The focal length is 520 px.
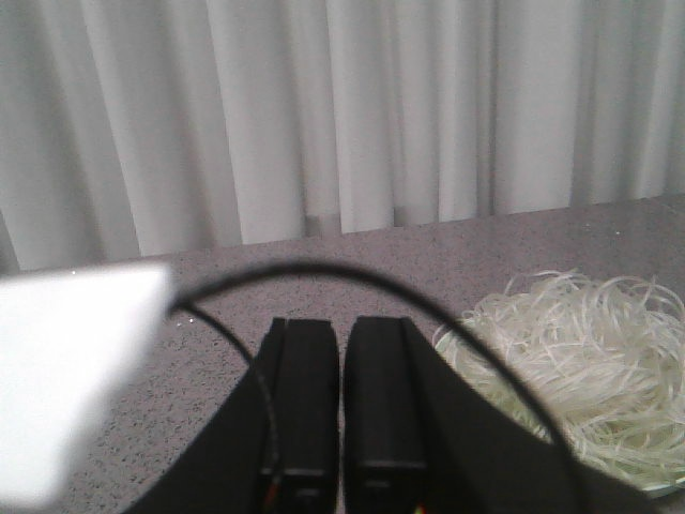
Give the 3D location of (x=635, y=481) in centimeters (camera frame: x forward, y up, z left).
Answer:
(28.1, -13.2, -15.5)

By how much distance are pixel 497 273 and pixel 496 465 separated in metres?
0.502

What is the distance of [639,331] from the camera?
0.301 meters

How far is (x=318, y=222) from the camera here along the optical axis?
0.726 meters

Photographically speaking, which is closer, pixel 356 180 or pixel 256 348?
pixel 256 348

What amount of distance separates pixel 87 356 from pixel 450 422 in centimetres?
20.7

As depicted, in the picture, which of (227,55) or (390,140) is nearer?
(227,55)

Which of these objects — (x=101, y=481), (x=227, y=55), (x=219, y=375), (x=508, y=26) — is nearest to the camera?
(x=101, y=481)

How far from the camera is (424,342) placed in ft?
0.342

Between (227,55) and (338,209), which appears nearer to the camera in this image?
(227,55)

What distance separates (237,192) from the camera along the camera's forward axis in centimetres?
65.4

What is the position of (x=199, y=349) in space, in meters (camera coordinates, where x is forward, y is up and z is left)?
(0.472, -0.104, 0.129)

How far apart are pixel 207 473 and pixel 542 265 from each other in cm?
53.9

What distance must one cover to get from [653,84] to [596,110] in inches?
2.71

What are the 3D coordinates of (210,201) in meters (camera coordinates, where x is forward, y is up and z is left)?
(0.711, 0.042, 0.180)

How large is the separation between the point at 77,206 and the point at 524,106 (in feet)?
1.953

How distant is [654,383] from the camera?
0.290 meters

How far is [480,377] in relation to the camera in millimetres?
339

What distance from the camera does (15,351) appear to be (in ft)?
0.695

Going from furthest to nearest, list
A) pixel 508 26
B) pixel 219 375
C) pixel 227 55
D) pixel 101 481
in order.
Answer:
pixel 508 26
pixel 227 55
pixel 219 375
pixel 101 481

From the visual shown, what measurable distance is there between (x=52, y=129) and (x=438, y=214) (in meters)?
0.501

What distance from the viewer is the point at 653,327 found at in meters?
0.301

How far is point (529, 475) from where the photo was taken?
6.4cm
